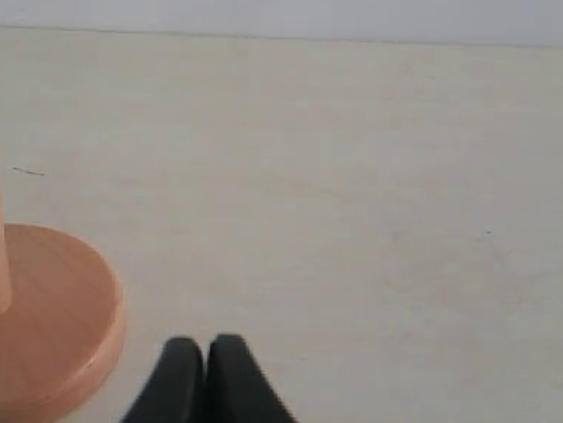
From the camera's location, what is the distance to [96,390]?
32.6 cm

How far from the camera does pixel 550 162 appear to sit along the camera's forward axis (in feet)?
1.723

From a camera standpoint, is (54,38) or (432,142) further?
(54,38)

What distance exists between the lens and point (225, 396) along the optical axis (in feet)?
0.312

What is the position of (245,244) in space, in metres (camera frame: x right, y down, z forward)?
(-0.021, 0.019, 0.421)

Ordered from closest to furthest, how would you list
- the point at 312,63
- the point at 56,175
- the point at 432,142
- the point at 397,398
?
the point at 397,398 < the point at 56,175 < the point at 432,142 < the point at 312,63

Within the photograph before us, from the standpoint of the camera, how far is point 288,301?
1.265 ft

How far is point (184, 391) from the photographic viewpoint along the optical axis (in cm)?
9.5

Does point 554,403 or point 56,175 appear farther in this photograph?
point 56,175

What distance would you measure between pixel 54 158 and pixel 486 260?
283 millimetres

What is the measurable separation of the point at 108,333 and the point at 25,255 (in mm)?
70

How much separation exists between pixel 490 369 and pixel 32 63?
0.436 meters

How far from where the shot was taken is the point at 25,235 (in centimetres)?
37.8

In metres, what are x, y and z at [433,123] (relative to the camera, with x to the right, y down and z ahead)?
(0.115, -0.067, 0.560)

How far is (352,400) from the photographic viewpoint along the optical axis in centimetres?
33.7

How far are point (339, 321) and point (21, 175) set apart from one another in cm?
22.9

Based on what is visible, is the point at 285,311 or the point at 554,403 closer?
the point at 554,403

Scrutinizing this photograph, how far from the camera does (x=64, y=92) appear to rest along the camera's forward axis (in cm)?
55.3

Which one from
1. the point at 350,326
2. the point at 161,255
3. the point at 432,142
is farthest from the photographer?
the point at 432,142

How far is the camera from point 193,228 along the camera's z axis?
1.407 feet

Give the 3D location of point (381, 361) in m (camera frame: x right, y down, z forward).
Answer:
(0.048, 0.073, 0.358)

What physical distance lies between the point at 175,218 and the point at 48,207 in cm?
7.9

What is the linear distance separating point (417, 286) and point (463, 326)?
34 mm
